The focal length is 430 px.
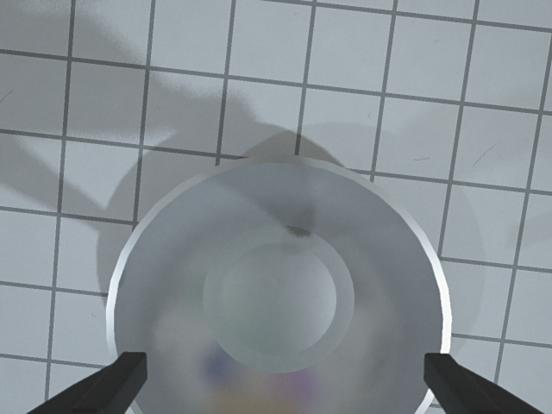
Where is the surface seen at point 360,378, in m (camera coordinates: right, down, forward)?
(0.038, 0.077, 0.192)

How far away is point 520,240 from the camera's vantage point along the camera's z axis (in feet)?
0.662

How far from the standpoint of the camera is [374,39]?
19.5 centimetres

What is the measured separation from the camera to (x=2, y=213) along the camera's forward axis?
0.670ft

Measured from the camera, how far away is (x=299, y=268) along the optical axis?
200mm

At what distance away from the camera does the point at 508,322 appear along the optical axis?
0.674 feet

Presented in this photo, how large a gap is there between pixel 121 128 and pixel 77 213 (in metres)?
0.046

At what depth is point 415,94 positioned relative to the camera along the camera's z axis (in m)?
0.197

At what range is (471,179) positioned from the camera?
20.0 cm

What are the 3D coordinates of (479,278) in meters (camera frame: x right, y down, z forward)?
(0.097, 0.034, 0.204)

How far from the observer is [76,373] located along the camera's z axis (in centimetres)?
21.1

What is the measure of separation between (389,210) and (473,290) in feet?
0.248

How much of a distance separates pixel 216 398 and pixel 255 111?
0.435 ft

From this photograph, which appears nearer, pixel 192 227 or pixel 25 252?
pixel 192 227

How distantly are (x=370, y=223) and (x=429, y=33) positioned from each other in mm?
93

